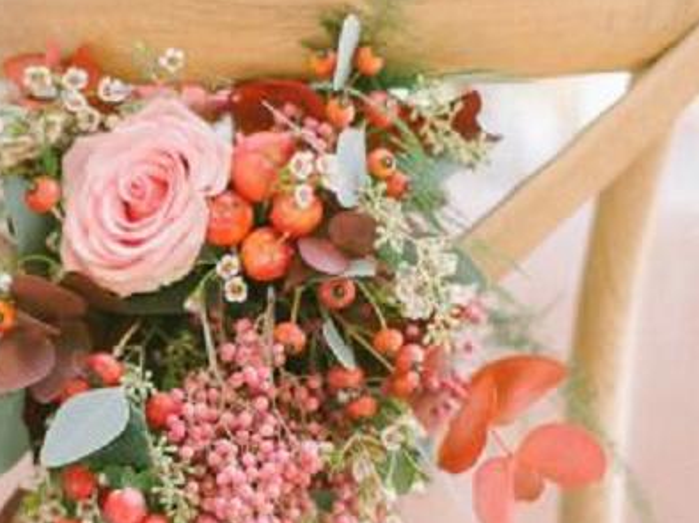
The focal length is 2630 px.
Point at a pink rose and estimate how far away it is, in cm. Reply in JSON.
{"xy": [141, 197], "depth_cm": 105.9}
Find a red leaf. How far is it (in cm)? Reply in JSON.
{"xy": [469, 426], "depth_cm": 109.7}
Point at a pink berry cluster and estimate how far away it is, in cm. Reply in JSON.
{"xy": [261, 483], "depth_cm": 107.4}
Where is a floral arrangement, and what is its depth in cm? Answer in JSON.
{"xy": [242, 374], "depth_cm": 108.1}
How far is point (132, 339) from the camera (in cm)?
112.7
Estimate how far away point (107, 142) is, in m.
1.069
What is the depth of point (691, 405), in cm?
147.0
